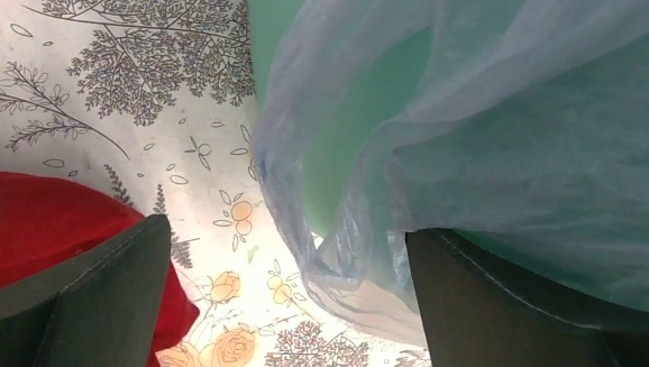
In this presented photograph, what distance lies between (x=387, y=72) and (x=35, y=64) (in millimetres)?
160

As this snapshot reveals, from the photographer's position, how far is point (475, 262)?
10.4cm

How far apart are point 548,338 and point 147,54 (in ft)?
0.703

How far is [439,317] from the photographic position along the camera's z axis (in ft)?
0.396

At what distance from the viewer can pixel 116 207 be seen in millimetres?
192

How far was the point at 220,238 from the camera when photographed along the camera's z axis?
0.267m

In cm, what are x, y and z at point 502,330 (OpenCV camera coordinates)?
(3.0, 2.5, 8.6)

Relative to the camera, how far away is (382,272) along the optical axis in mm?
156

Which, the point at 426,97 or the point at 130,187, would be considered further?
the point at 130,187

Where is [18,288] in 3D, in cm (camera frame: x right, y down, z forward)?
(-5.5, 1.9, 8.5)

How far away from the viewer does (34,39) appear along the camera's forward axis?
0.655 feet

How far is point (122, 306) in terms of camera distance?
10.6 cm

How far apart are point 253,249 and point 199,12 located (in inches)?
5.26

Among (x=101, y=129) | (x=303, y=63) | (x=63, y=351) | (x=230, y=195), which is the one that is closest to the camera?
(x=63, y=351)

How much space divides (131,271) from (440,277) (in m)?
0.073

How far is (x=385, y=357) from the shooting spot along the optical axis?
35.7 cm

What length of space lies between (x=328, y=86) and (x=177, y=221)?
5.63 inches

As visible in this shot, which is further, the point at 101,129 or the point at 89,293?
the point at 101,129

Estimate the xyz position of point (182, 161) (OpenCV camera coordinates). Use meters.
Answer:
(-0.074, -0.012, 0.247)

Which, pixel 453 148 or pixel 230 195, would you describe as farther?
pixel 230 195

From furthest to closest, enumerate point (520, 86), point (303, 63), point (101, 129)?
point (101, 129) > point (303, 63) > point (520, 86)

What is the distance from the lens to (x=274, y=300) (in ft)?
0.962
